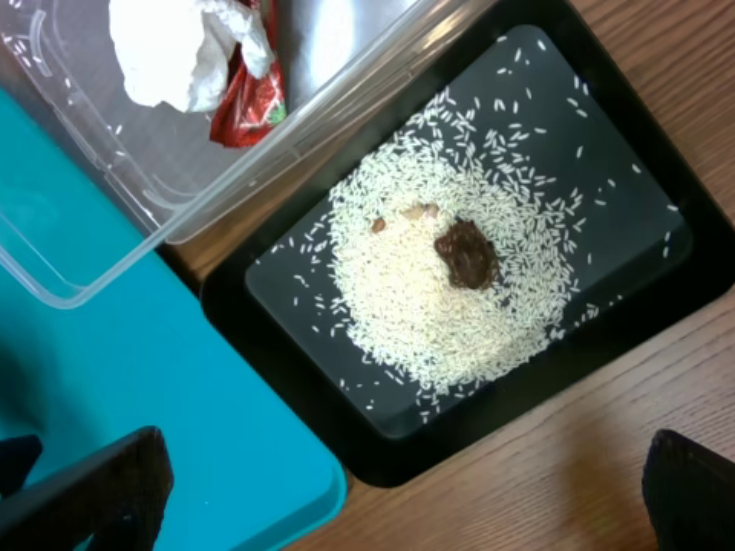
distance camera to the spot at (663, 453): 8.5 cm
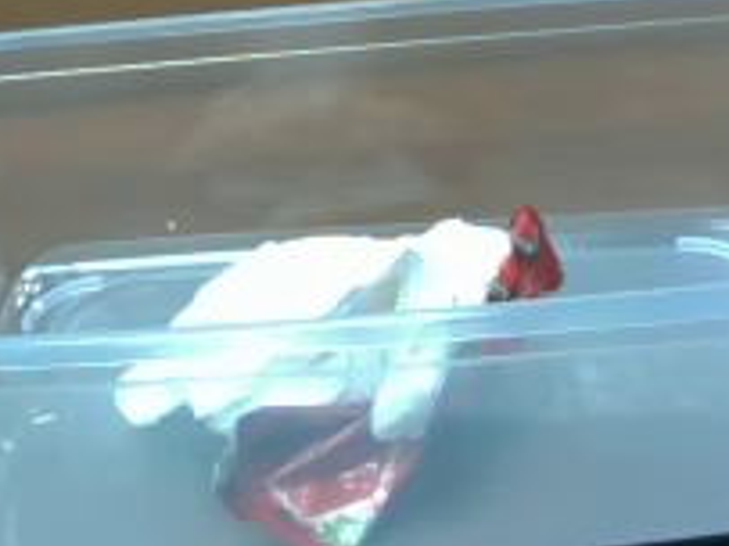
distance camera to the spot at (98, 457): 28.4 cm
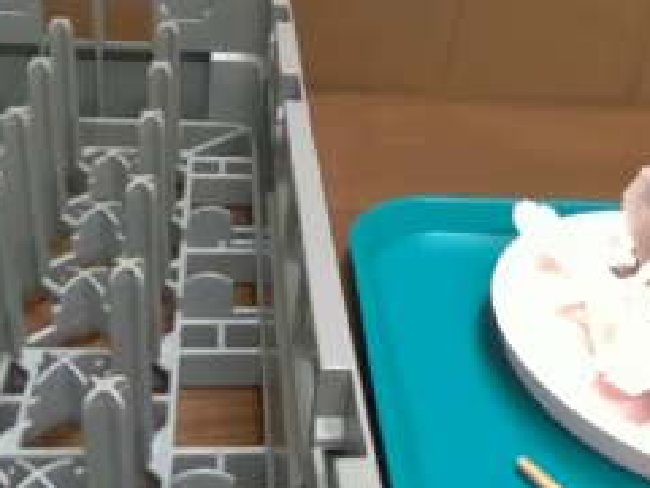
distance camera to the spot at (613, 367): 35.0 cm
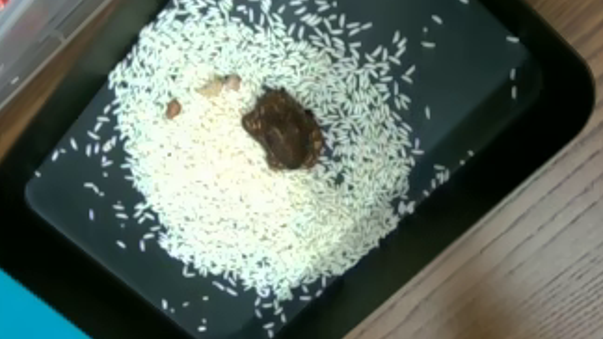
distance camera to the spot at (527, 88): 29.9 cm
